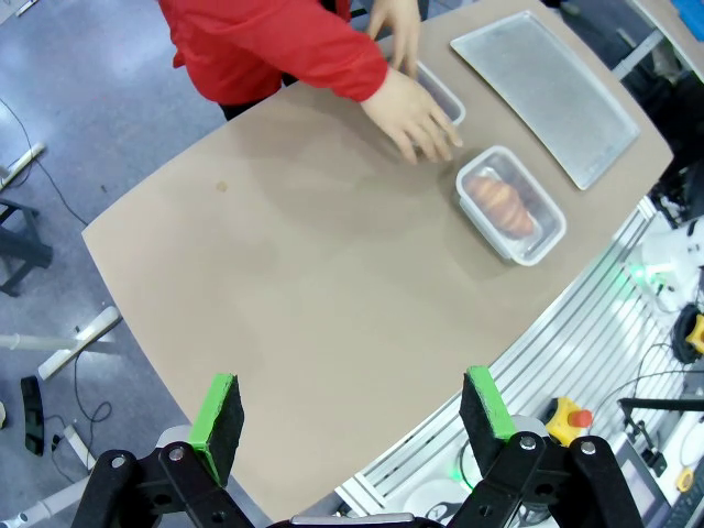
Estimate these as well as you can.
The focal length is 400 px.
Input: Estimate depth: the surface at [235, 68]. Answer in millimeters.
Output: 672 millimeters.
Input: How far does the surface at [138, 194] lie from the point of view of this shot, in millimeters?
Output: 612 millimeters.
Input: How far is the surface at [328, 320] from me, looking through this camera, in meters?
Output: 0.604 meters.
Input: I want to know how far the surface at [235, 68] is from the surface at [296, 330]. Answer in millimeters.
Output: 500 millimeters.
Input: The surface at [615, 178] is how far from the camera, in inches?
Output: 28.1 inches.
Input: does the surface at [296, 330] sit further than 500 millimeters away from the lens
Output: Yes.
